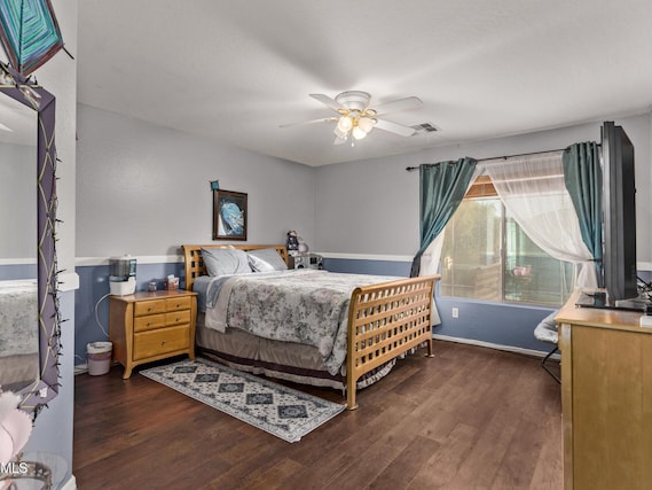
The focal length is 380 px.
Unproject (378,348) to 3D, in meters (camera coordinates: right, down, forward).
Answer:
(0.42, 0.83, 3.03)

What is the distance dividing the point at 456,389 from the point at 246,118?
3.05 metres

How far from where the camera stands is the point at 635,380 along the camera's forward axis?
1.35 m

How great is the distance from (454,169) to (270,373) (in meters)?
3.11

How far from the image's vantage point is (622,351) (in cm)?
137

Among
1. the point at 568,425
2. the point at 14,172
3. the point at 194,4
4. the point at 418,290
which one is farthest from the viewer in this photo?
the point at 418,290

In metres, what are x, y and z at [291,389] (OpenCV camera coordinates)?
(-0.28, 1.14, 2.97)

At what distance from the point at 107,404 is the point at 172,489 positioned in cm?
121

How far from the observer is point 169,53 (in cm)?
237

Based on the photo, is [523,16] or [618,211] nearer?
[618,211]

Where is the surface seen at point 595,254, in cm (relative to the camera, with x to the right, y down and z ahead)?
(255, 9, 366)

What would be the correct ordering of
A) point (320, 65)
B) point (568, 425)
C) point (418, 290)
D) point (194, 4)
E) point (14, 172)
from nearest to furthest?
point (14, 172) → point (568, 425) → point (194, 4) → point (320, 65) → point (418, 290)

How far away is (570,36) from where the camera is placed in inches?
87.6

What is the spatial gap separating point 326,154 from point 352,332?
2990 mm

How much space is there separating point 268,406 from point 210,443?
556mm

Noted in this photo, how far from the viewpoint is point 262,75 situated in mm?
2663

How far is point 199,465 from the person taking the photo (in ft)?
6.40

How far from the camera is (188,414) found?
251 cm

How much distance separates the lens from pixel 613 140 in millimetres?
1703

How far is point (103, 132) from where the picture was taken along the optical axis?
3416 millimetres

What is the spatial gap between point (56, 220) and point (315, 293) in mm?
1888

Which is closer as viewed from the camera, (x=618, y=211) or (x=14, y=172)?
(x=14, y=172)

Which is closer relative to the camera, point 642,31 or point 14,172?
point 14,172
